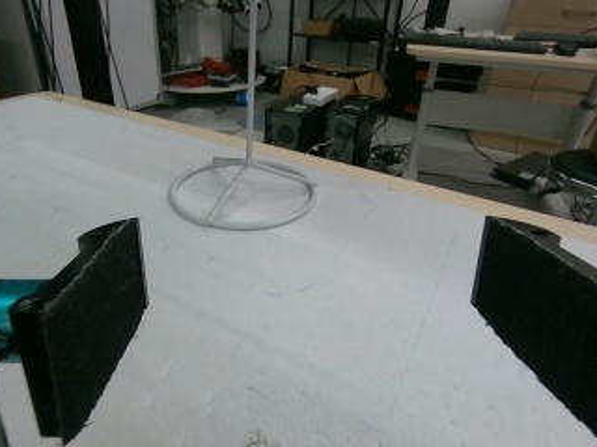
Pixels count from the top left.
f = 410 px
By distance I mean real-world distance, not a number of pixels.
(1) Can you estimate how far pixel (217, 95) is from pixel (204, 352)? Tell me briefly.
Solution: It comes to 10.7 feet.
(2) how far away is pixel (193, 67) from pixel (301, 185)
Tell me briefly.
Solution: I'd say 10.0 feet.
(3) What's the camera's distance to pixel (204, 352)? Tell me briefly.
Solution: About 0.7 feet.
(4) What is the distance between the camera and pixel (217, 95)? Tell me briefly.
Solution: 10.6 feet from the camera.
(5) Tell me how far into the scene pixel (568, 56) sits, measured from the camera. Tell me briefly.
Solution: 4.3 feet from the camera.
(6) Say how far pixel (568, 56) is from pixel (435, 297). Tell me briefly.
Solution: About 4.6 feet apart.
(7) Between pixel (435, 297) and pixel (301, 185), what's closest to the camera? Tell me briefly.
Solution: Pixel (435, 297) is the nearer one.
